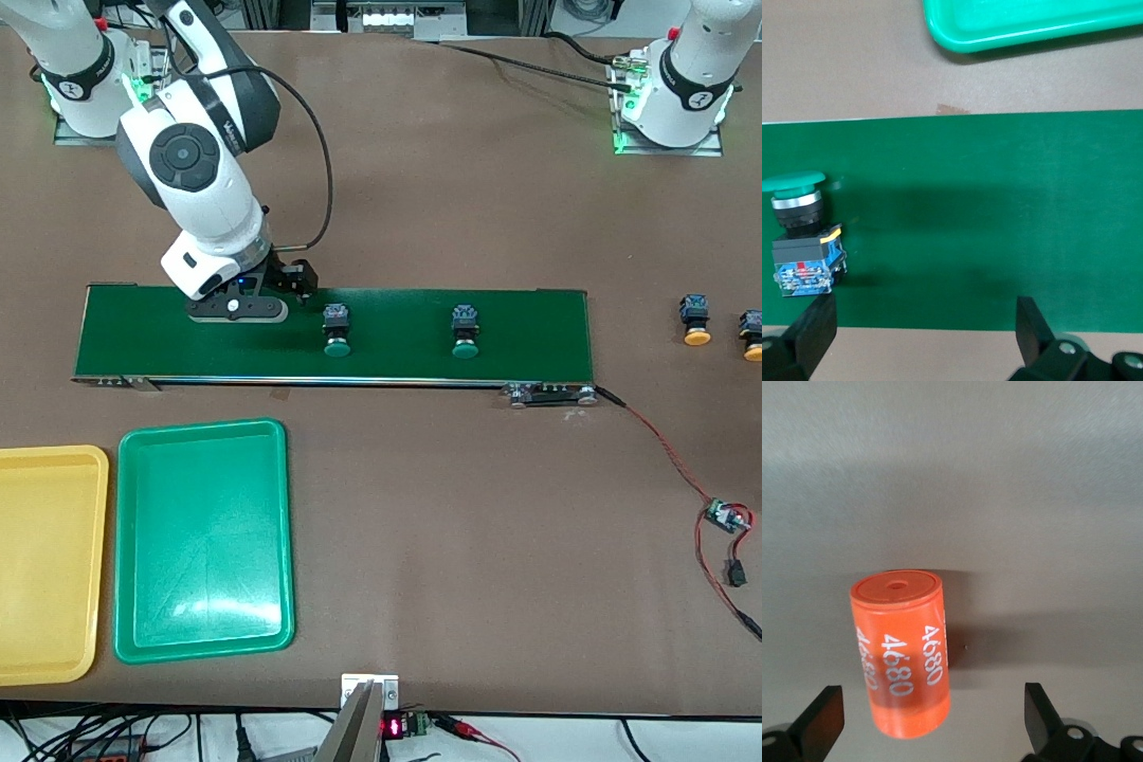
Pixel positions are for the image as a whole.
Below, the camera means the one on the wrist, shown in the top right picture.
Q: Would you say the end effector should go up or down, in its camera view, to point directly at the belt at pixel (1051, 222)?
A: In the camera picture, the jaws need to travel toward the belt at pixel (1051, 222) by going up.
Q: Would you say the end effector should go up or down, in its camera view, to point directly at the green tray at pixel (1011, 35)?
A: In the camera picture, the jaws need to travel toward the green tray at pixel (1011, 35) by going up.
Q: Would you say the end effector should go up or down, in its camera view, to point directly at the green button at pixel (800, 237)?
A: In the camera picture, the jaws need to travel toward the green button at pixel (800, 237) by going up.
Q: left or right for the belt at pixel (1051, 222)
A: Compared with the jaws, the belt at pixel (1051, 222) is off to the right.
Q: tcp to the belt at pixel (1051, 222) along the approach axis, how far
A: Ignoring sideways offset, the belt at pixel (1051, 222) is ahead of the fingertips along the gripper's axis by 3.8 cm.
Q: left or right of the jaws: the green tray at pixel (1011, 35)
A: Compared with the jaws, the green tray at pixel (1011, 35) is off to the right.
Q: if the hand moves 6 cm straight ahead, does it still fall short of the green tray at pixel (1011, 35)
Return a boolean.
A: true
